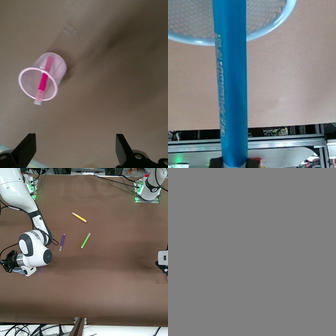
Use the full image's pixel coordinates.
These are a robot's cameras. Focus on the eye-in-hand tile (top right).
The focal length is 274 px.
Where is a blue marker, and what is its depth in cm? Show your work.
Position in the image: (230, 82)
Edge pixels: (218, 98), (247, 98)
Size in the image = 247 - 218 = 29 px
True size ~ 1.4 cm
Distance from the camera = focal length * true size / size in the image = 274 * 1.4 / 29 = 13.2 cm
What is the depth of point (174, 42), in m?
0.36
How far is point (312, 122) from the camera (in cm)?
89.7
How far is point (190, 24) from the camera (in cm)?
17.5
